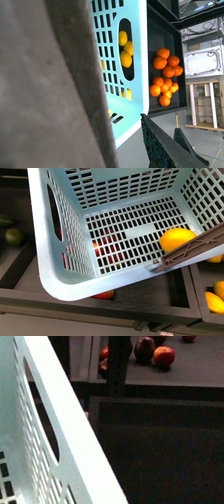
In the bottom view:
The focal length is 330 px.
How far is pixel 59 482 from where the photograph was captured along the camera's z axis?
0.223 meters

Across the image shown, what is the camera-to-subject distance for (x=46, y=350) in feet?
0.828

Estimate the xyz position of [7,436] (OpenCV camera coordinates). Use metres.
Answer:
(-0.132, 0.021, 0.398)

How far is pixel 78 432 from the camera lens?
0.204m

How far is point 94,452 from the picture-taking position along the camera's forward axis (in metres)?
0.196

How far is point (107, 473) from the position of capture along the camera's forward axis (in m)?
0.186

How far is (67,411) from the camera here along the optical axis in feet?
0.707

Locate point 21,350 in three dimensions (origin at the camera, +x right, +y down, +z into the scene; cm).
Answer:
(-7.6, -5.8, 26.8)

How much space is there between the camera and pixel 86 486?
17.6cm

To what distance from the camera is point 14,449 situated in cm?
39.3

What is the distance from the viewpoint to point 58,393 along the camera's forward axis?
22.5 cm

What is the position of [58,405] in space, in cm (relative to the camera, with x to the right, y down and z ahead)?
(-3.6, -1.0, 21.8)
